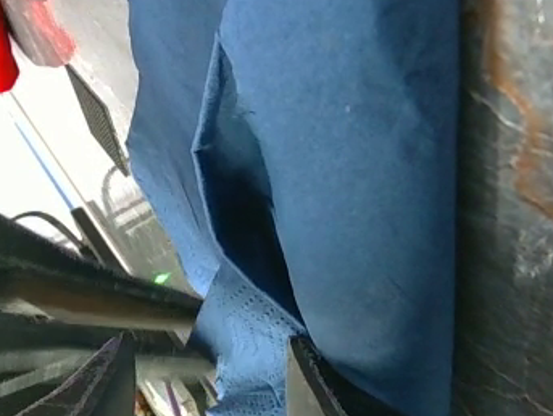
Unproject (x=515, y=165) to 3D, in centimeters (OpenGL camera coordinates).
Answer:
(2.5, 0.4, -7.0)

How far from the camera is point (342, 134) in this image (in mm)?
82

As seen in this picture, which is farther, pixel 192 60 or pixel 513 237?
pixel 192 60

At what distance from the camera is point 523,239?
0.074 meters

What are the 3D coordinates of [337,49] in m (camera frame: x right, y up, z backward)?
(0.007, 0.018, -0.074)

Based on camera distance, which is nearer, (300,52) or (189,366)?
(300,52)

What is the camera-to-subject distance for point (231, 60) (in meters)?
0.091

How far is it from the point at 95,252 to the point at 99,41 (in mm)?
310

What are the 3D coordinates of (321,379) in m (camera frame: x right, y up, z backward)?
(0.008, -0.031, -0.113)

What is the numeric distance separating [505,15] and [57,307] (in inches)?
5.28

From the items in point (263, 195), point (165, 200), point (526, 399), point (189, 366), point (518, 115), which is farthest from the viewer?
point (165, 200)

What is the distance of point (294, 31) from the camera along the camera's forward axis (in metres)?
0.078

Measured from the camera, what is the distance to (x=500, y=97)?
0.067m

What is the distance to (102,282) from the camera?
15.7 cm

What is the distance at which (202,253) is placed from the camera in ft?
0.635

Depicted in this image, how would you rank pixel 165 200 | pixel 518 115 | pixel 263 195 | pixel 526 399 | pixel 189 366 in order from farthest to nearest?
1. pixel 165 200
2. pixel 189 366
3. pixel 263 195
4. pixel 526 399
5. pixel 518 115

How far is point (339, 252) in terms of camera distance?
9.6cm

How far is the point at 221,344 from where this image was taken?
0.516 feet

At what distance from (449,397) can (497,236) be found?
4.3 cm

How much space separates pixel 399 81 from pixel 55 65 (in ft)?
0.790

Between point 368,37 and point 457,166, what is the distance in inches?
0.78

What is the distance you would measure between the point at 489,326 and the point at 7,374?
0.126 meters
